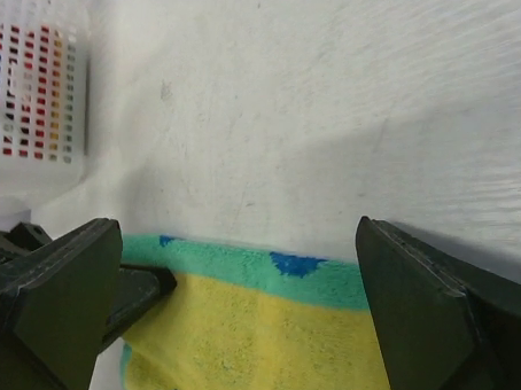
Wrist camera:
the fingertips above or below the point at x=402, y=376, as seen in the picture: Above.
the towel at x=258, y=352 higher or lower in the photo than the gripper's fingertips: Lower.
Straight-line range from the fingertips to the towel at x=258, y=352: 74 millimeters.
